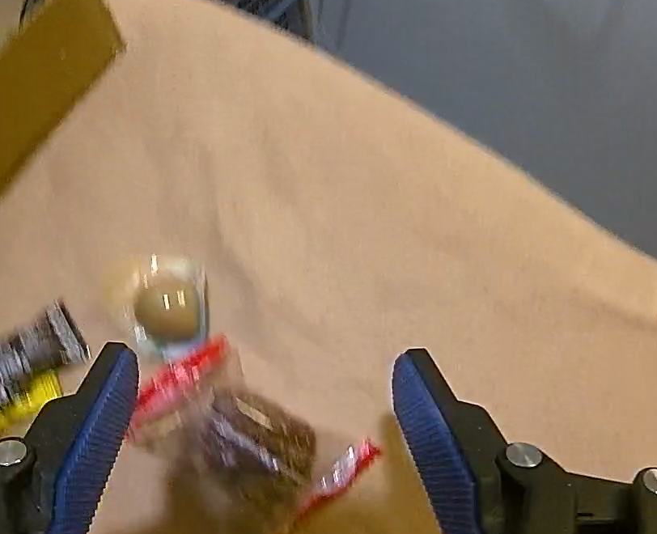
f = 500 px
Of point (594, 16) and point (111, 40), is the latter farther from the camera? Format: JSON

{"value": false}

Of point (535, 10) and point (199, 157), is the latter farther from the camera? Format: JSON

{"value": false}

Are the camera and point (283, 111) separated by more than 10 cm? Format: JSON

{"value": true}

What depth would a depth sensor at the camera report for point (146, 144) (cm)? Format: JSON

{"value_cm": 21.0}

Measure point (158, 53) to point (111, 40), straight line. Give it in cm. Format: JSON

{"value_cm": 2.6}

How far does point (158, 53) lie from the point of view of this shot (cm)? Format: JSON

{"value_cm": 22.4}

For the log: distance between point (283, 111) and point (146, 144) (cm)? Format: JSON

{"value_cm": 6.5}

